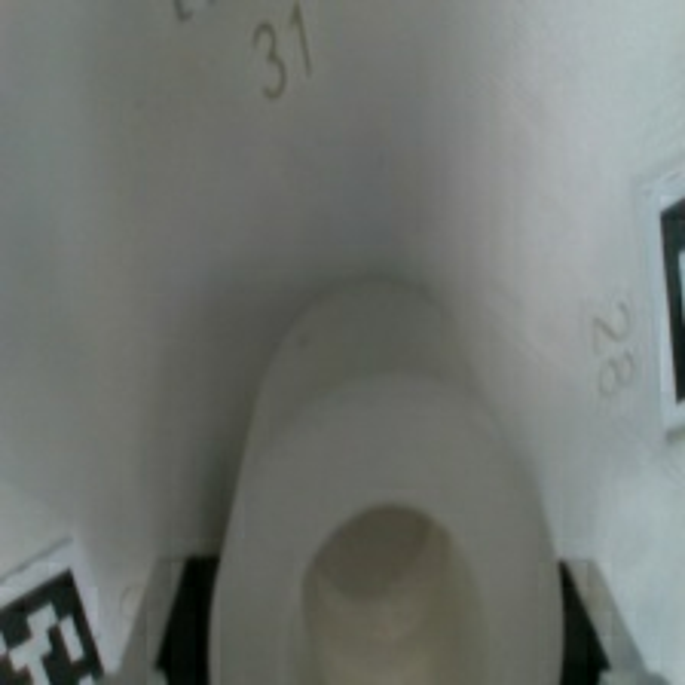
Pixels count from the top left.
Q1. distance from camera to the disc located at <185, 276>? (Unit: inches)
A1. 3.8 in.

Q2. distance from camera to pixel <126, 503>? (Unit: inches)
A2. 4.1 in.

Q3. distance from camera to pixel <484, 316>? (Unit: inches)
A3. 4.0 in.

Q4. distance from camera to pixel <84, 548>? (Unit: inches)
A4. 4.2 in.

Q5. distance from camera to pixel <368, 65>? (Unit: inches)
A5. 3.6 in.

